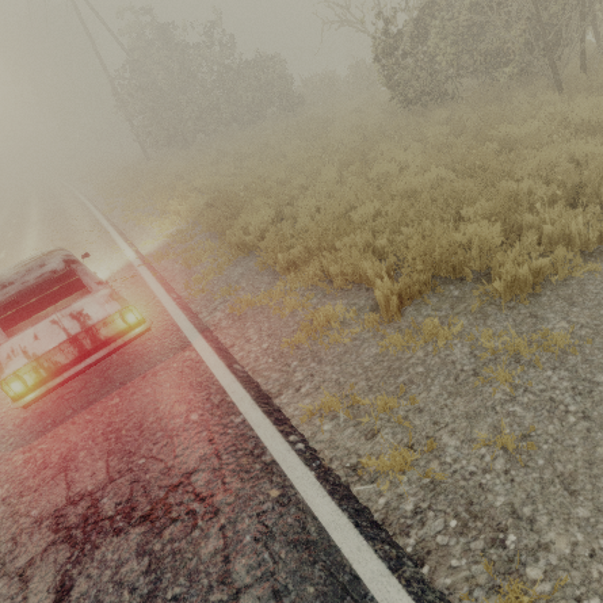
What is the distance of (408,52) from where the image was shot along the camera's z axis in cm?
1274

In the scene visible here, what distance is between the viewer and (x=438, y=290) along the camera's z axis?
5240 mm

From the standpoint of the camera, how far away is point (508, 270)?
4.53 m

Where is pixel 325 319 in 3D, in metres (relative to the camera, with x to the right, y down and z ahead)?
(0.33, 0.24, 5.54)

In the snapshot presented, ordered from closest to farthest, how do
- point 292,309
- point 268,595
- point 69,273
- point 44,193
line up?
point 268,595, point 292,309, point 69,273, point 44,193

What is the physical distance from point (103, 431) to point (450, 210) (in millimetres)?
5746

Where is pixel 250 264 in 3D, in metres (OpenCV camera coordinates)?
(-0.93, -0.67, 8.37)

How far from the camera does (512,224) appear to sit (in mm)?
6048

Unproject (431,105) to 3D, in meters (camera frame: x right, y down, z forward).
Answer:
(4.06, -6.02, 13.44)

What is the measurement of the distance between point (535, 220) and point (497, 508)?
14.3 ft

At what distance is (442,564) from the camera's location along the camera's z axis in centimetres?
259

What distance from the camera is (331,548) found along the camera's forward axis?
284 cm

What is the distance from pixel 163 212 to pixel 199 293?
8.39 meters

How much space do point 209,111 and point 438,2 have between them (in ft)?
52.8

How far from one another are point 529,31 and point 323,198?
7455 mm

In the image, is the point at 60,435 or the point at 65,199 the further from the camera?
the point at 65,199

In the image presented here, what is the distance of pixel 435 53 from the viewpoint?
498 inches

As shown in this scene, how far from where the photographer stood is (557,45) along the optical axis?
38.1 ft

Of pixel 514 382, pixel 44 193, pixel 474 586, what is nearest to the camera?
pixel 474 586

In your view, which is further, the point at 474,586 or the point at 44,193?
the point at 44,193

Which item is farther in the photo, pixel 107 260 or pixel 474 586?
pixel 107 260

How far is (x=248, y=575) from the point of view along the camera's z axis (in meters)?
2.88
